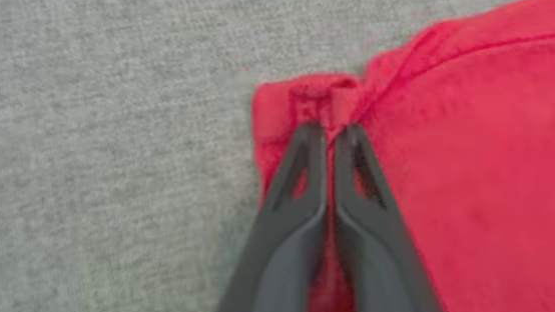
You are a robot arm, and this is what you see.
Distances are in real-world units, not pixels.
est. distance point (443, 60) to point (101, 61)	75 millimetres
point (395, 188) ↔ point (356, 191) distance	20 millimetres
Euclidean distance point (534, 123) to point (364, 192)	48 millimetres
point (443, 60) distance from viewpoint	109 millimetres
